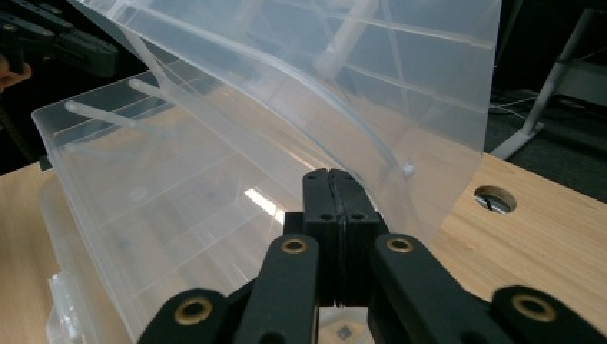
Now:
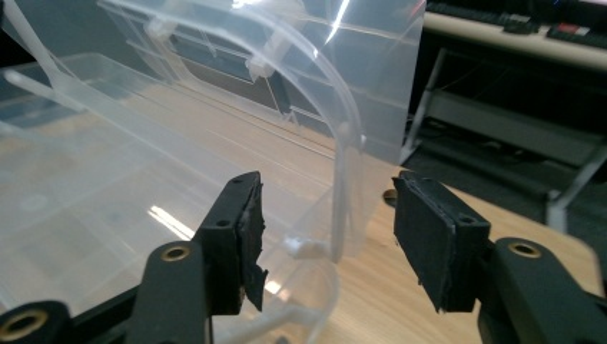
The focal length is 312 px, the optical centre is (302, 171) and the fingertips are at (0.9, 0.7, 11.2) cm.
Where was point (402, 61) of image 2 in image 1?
[474, 64]
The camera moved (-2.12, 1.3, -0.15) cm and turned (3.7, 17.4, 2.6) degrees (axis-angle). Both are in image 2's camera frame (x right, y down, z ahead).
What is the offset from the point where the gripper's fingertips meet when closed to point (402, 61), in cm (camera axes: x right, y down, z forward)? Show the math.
Match in image 1: (474, 64)
Lens distortion: small
Corrected for the turn = (474, 64) rotated by (-3.7, -17.4, -2.6) degrees = (360, 91)
Disparity in x = 360 − 402 = -42 px
Pixels from centre = 360 − 302 = 58 px
Depth = (focal length × move right − pixels from centre × move ahead) / disparity = (312 × (-2.12) − 58 × (-0.15)) / (-42) = (-661.44 − (-8.7)) / (-42) = -652.74 / (-42) = 15.5 cm
Right of the camera = (x − centre x) × depth / focal length = (402 − 302) × 15.5 / 312 = 5.0 cm
Down from the camera = (y − centre y) × depth / focal length = (61 − 171) × 15.5 / 312 = -5.5 cm
From the fingertips = (right, down, depth) − fingertips = (5.0, -5.5, 15.5) − (0.9, 0.7, 11.2) = (4.1, -6.2, 4.3) cm
Between the fingers? no
